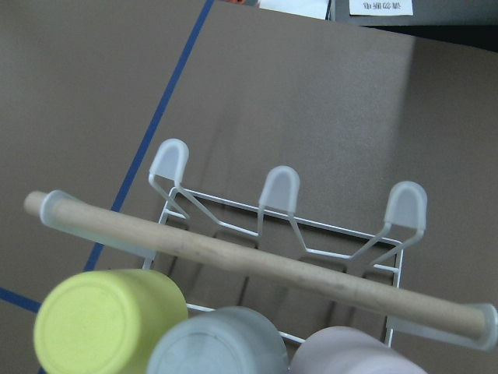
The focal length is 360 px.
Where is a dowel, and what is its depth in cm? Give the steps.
Position in the image: (422, 309)
Edge pixels: (266, 278), (273, 255)
Span in the image = √((273 − 266)² + (278 − 255)²) = 24 px
Actual span ≈ 1.1 cm
Distance = focal length × actual span / span in the image = 360 × 1.1 / 24 = 16.5 cm
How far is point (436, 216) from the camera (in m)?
0.344
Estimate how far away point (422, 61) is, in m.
0.398
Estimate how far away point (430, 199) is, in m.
0.349
